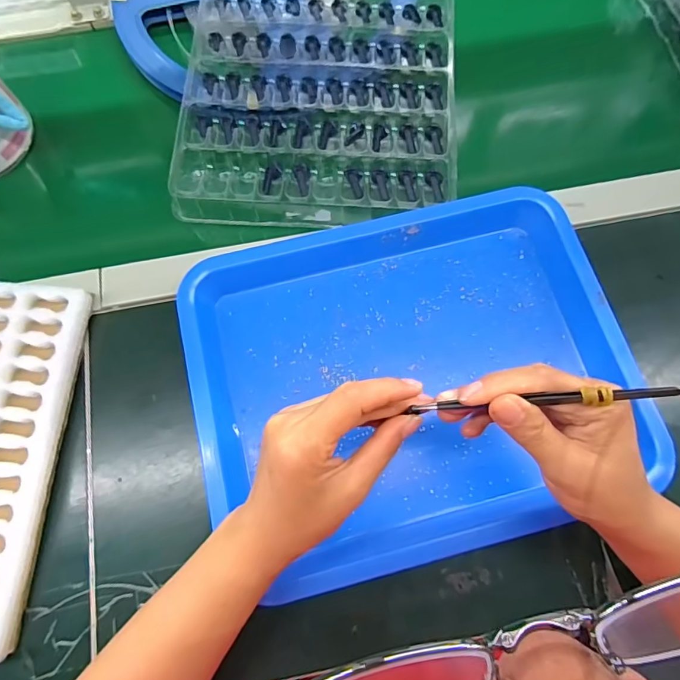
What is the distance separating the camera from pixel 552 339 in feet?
1.272

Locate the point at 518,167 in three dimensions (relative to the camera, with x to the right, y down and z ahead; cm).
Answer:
(34.8, -33.5, 89.1)

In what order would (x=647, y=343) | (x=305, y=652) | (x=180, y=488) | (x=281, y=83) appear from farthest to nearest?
(x=281, y=83), (x=647, y=343), (x=180, y=488), (x=305, y=652)

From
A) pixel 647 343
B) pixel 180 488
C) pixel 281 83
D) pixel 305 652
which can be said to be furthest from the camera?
pixel 281 83

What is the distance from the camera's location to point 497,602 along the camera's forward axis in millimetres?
330

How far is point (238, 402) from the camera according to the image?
370 mm

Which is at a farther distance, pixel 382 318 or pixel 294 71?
pixel 294 71

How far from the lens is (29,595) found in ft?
1.093

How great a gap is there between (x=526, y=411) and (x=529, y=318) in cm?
17.5

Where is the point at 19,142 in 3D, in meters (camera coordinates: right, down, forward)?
(-0.316, -0.195, 0.451)

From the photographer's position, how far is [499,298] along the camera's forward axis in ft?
1.295

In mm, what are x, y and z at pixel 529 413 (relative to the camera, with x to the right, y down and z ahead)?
(99, 38, 239)

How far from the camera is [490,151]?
0.933 m

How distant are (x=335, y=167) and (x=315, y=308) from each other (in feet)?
0.438

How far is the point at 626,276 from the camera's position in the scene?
16.12 inches

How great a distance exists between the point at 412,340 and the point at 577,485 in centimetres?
17.4

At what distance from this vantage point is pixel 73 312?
378 mm

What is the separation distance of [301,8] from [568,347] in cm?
41.8

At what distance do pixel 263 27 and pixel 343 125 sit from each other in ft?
0.465

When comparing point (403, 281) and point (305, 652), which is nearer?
point (305, 652)

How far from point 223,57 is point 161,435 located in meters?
0.360

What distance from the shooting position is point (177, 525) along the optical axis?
0.347 meters

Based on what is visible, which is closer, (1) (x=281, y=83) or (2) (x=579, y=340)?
(2) (x=579, y=340)
